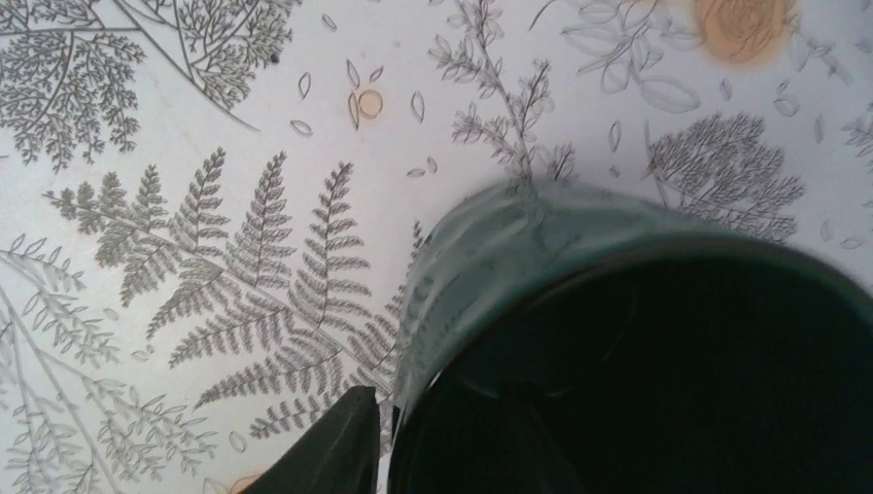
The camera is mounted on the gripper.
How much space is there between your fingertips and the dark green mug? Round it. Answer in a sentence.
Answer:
The gap is 0.08 meters.
